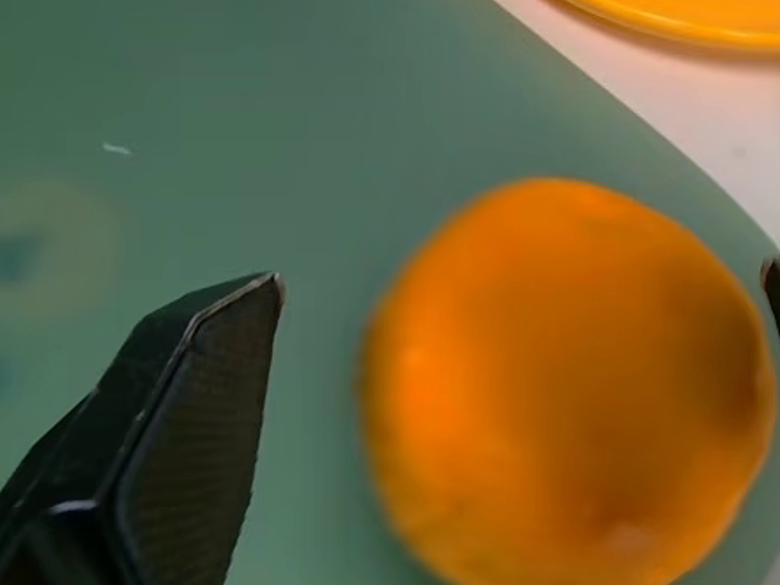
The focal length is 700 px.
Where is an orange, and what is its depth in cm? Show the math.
Location: (568, 391)
Endpoints: (379, 308), (744, 499)
Apparent size = sqrt((744 - 379)^2 + (499 - 308)^2) = 412 px
Physical size ≈ 6.4 cm
Distance from the camera = focal length * physical size / apparent size = 700 * 6.4 / 412 = 10.9 cm
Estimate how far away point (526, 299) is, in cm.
11.1
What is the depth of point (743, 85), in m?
0.22
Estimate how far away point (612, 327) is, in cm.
10.8
